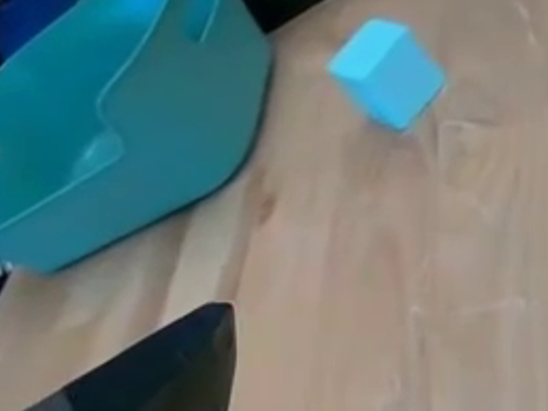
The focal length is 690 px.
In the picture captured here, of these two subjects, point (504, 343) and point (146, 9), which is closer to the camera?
point (504, 343)

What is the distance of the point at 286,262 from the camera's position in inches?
10.94

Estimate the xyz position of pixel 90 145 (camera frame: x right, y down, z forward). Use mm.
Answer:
(-125, -41, 497)

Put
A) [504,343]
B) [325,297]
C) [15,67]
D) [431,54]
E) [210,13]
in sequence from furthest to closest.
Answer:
1. [15,67]
2. [210,13]
3. [431,54]
4. [325,297]
5. [504,343]

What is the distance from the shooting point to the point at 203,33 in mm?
333

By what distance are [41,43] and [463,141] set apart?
309 mm

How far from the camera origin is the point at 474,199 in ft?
0.75

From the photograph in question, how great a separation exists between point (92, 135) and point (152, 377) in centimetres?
43.4

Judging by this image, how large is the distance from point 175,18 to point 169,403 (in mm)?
262

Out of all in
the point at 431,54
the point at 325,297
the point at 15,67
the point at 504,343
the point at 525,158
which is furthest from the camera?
the point at 15,67

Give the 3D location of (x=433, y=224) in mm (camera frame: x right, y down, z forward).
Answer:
(55, 7, 234)

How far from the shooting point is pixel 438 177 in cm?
24.6

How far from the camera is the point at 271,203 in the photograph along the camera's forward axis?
0.31m

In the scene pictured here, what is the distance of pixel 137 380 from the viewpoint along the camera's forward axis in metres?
0.08

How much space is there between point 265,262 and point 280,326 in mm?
38

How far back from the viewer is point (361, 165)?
28.3 cm

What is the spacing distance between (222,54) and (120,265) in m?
0.12

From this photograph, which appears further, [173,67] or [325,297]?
[173,67]

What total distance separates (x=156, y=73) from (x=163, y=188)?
0.201 ft

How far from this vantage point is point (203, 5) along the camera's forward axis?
338mm

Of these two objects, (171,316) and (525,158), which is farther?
(171,316)

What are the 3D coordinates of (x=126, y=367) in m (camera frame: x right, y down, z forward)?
(-0.017, 0.019, 0.083)

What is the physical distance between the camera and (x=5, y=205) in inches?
17.93
